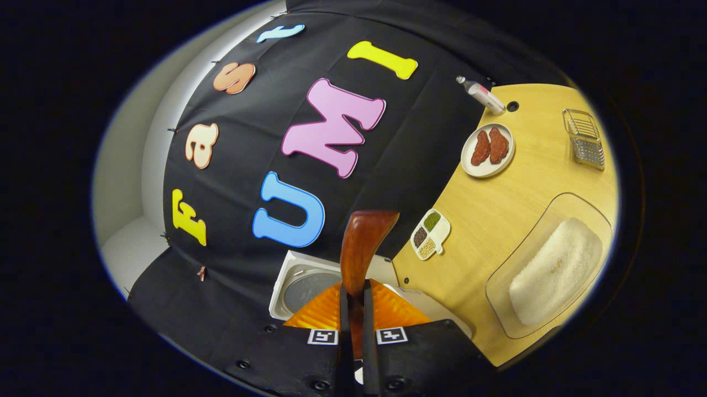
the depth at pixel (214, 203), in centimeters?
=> I'd say 65.3 centimeters.
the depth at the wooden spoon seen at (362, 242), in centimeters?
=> I'd say 10.1 centimeters.
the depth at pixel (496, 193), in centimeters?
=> I'd say 34.8 centimeters.
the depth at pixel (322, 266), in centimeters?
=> I'd say 36.5 centimeters.
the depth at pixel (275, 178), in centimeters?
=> I'd say 64.9 centimeters.
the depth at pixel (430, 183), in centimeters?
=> I'd say 67.0 centimeters.
